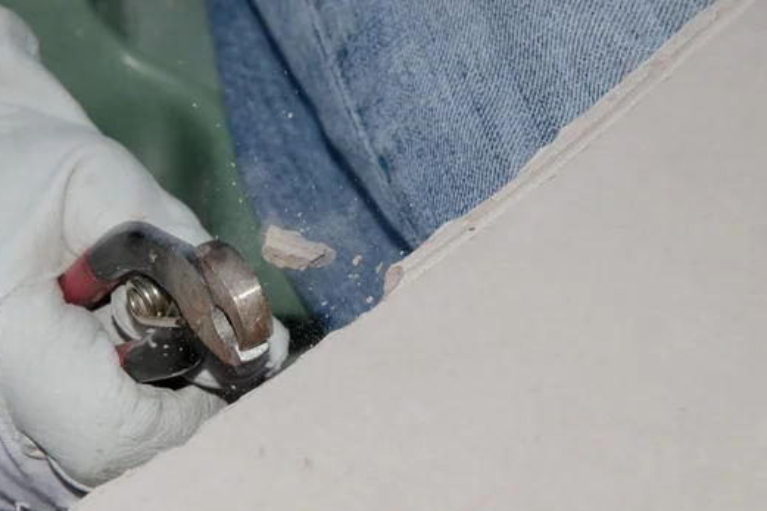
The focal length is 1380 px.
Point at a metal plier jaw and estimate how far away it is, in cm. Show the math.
Location: (172, 301)
Edge pixels: (75, 261), (268, 337)
Span in pixels = √((268 - 75)² + (337 - 261)²) = 207 px
Real span ≈ 6.7 cm
Depth = focal length · real span / span in pixels = 1380 · 6.7 / 207 = 44.7 cm
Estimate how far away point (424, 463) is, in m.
0.35
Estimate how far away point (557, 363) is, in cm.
35.4
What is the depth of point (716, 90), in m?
0.38
